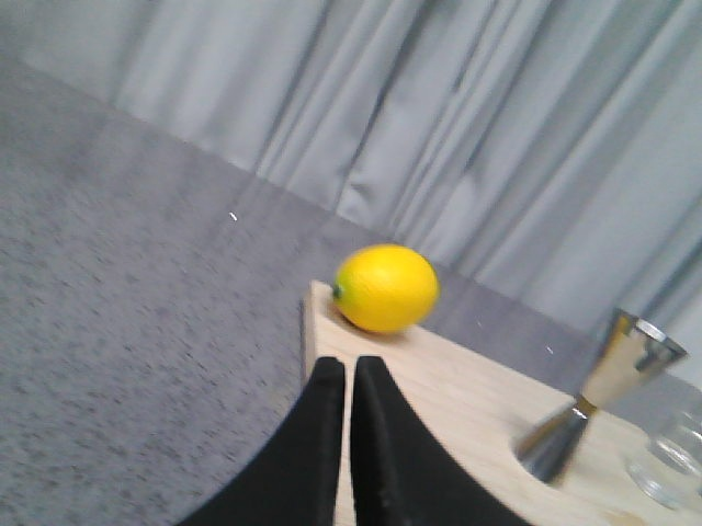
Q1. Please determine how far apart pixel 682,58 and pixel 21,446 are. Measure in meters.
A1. 0.906 meters

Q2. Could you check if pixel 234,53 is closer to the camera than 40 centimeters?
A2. No

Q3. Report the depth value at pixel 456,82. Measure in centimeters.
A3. 71.7 centimeters

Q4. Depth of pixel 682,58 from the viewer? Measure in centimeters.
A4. 78.9 centimeters

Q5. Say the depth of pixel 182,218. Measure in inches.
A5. 18.6 inches

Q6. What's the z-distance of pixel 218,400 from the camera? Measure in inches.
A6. 11.3 inches

